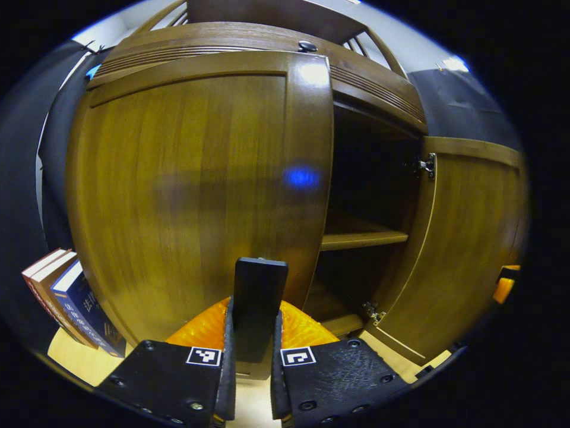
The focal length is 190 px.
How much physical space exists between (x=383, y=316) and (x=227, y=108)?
477 millimetres

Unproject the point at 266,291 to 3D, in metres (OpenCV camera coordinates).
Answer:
(-0.010, 0.055, 0.109)

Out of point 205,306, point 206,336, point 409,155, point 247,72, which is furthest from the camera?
point 409,155

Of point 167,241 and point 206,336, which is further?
point 167,241

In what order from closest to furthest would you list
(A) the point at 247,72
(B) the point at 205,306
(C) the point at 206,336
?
(C) the point at 206,336 → (A) the point at 247,72 → (B) the point at 205,306

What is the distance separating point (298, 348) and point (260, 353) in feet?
0.253

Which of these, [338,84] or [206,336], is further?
[338,84]

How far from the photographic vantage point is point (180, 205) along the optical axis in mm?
116

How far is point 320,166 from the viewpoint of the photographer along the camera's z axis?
138mm

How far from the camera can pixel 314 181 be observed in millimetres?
139

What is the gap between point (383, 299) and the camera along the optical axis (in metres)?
0.337

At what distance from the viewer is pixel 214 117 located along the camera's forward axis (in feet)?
0.357

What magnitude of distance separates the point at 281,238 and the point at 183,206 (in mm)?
76

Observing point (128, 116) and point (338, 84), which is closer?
point (128, 116)

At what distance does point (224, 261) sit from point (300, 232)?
0.206 feet

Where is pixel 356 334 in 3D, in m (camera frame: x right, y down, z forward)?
(0.203, 0.348, 0.376)

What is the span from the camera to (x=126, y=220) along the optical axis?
4.14 inches

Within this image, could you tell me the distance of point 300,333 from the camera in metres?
0.087

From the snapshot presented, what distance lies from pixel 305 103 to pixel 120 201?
0.165m

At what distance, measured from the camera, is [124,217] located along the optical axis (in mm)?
104

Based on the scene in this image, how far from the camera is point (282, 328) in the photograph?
0.094m

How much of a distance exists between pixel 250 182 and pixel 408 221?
315 millimetres

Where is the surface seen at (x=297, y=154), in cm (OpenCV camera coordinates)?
(1.0, -4.8, 13.2)
